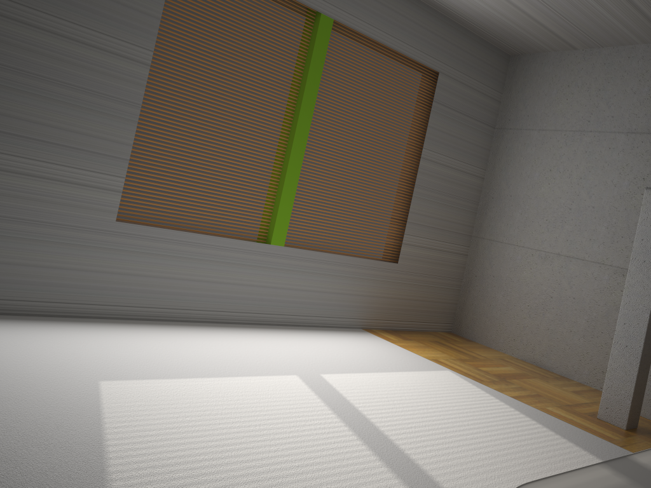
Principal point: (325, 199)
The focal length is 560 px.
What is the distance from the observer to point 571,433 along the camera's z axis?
11.6ft

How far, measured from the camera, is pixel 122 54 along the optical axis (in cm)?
365

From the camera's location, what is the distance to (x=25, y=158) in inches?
133

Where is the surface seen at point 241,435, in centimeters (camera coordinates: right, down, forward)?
(-37, 104, 247)

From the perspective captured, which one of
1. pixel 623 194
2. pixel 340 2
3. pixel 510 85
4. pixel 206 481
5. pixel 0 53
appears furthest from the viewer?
pixel 510 85

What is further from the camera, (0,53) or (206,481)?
(0,53)

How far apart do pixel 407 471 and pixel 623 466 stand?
1092 mm

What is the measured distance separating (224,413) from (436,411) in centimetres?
138

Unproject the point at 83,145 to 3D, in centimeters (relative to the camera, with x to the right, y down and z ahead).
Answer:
(-154, -34, 357)

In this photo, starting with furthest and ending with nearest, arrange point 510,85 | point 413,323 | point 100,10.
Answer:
1. point 510,85
2. point 413,323
3. point 100,10

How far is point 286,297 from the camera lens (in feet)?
15.5

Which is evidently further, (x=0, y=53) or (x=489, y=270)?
(x=489, y=270)

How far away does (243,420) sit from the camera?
263 cm

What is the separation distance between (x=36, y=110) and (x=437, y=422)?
2984 mm

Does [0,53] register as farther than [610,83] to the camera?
No

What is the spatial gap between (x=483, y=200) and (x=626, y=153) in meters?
1.53

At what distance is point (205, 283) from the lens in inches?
167

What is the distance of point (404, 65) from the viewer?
5.35 m

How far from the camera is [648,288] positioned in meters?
3.90

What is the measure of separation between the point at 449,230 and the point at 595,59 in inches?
86.9

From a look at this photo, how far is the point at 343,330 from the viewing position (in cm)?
508

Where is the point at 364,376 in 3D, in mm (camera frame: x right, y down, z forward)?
(263, 1195, 3784)

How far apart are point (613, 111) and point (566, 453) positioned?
337 cm
